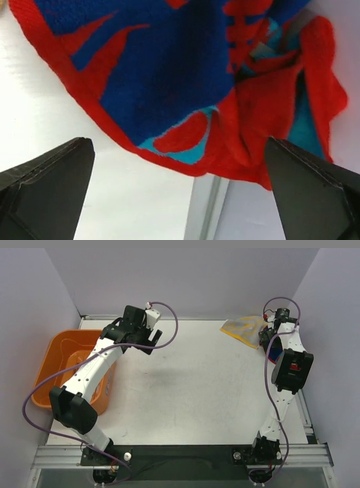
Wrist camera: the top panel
fingertips to the red towel at (165, 33) ... 59 millimetres
